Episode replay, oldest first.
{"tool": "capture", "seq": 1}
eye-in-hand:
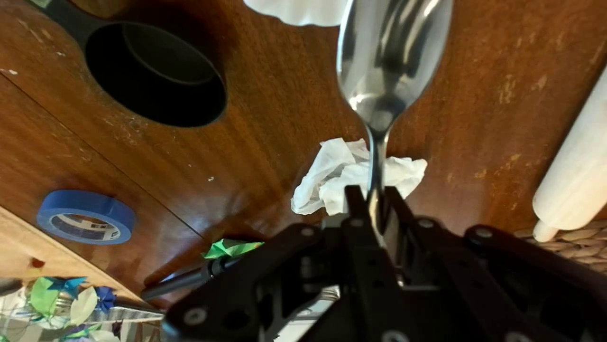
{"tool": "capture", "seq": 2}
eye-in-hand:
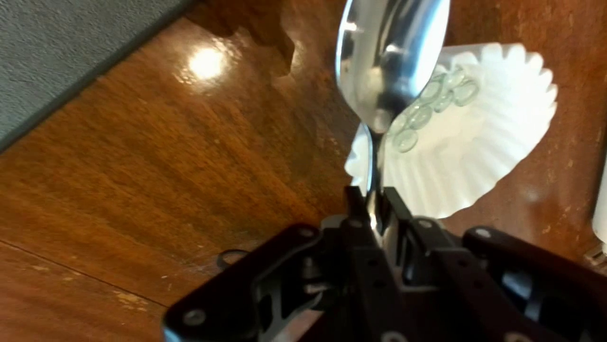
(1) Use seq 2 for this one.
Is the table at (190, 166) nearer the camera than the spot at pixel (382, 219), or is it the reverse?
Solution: Of the table at (190, 166) and the spot at pixel (382, 219), the shallower in depth is the spot at pixel (382, 219).
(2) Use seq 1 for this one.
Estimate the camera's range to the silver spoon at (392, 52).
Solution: Along the camera's viewing axis, the silver spoon at (392, 52) is 13.3 centimetres out.
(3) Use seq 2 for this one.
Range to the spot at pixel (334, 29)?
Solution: The spot at pixel (334, 29) lies at roughly 20.2 centimetres from the camera.
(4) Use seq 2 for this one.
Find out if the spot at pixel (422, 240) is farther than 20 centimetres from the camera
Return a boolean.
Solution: false
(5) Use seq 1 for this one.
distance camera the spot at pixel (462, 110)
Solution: Relative to the camera, the spot at pixel (462, 110) sits at a depth of 31.3 centimetres.
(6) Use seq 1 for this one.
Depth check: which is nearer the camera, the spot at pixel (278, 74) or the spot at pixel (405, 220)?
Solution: The nearer to the camera, of the spot at pixel (278, 74) and the spot at pixel (405, 220), is the spot at pixel (405, 220).
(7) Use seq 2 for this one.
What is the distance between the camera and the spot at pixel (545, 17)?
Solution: The scene depth at the spot at pixel (545, 17) is 24.7 centimetres.
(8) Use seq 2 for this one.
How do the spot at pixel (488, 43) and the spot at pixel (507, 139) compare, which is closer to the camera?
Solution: Of the spot at pixel (488, 43) and the spot at pixel (507, 139), the one in front from the camera's view is the spot at pixel (488, 43).
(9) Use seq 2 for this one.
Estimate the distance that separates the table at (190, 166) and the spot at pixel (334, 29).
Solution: distance from the table at (190, 166) to the spot at pixel (334, 29) is roughly 12.6 centimetres
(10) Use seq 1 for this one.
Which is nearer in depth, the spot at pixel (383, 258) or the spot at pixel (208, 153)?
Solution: In the comparison between the spot at pixel (383, 258) and the spot at pixel (208, 153), the closer to the camera is the spot at pixel (383, 258).
